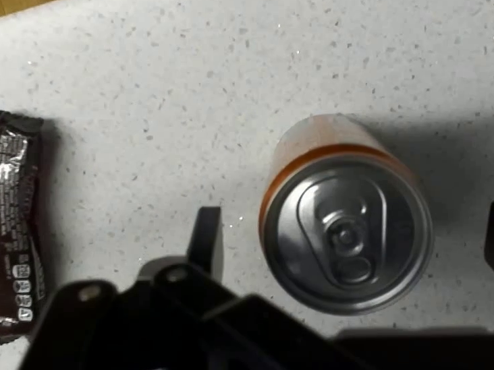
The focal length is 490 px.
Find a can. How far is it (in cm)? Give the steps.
Position in the image: (346, 234)
Endpoints: (280, 284), (395, 158)
Size in pixels = √((395 - 280)² + (284 - 158)²) = 171 px
Real size ≈ 5.2 cm
Distance from the camera = focal length × real size / size in pixels = 490 × 5.2 / 171 = 14.9 cm
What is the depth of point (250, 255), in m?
0.268
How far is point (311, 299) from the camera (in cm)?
15.4
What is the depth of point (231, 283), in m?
0.272
